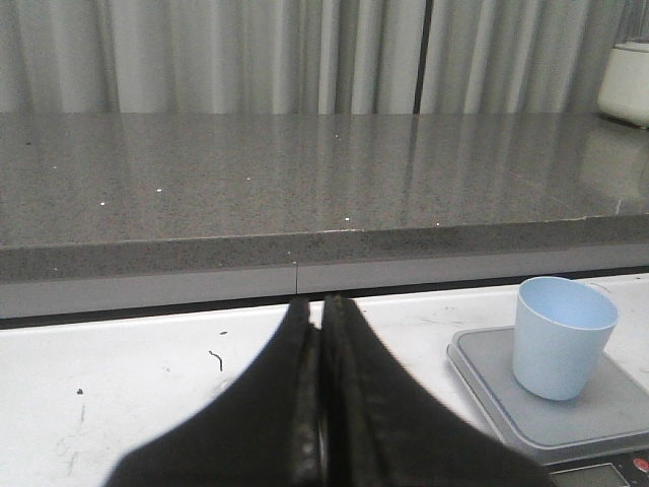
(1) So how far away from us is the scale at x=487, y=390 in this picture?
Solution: It's roughly 17.0 inches from the lens.
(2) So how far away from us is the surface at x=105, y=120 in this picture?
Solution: It's roughly 39.7 inches from the lens.
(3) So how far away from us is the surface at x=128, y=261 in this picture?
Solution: It's roughly 21.2 inches from the lens.
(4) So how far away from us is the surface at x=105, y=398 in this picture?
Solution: It's roughly 17.9 inches from the lens.
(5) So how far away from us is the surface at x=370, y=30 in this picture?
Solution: It's roughly 43.9 inches from the lens.
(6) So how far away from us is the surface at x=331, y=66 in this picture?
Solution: It's roughly 44.4 inches from the lens.
